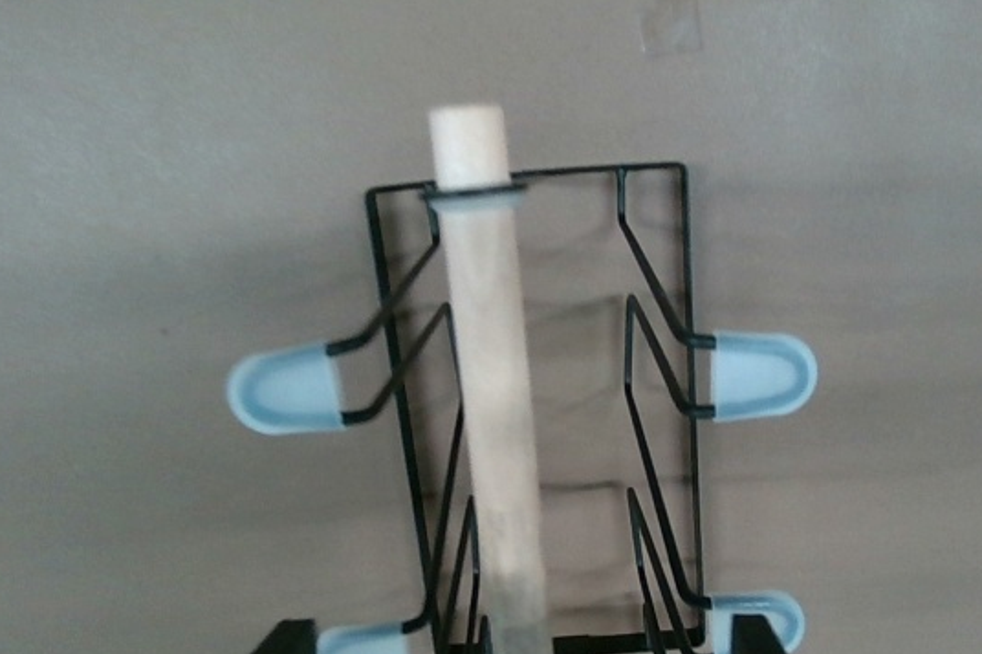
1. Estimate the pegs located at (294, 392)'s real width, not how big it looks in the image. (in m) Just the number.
0.025
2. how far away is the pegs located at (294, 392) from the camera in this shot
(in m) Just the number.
0.159
